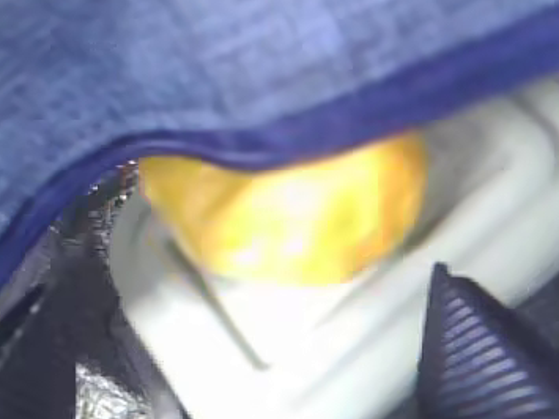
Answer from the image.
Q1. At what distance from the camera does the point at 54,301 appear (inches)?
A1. 4.2 inches.

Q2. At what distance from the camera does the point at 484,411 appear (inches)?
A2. 3.8 inches.

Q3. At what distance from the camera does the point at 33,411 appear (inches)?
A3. 3.9 inches.

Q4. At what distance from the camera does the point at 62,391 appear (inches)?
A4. 4.4 inches.

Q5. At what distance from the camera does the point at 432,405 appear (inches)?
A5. 4.6 inches.

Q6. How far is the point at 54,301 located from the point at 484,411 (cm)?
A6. 5.8 centimeters.

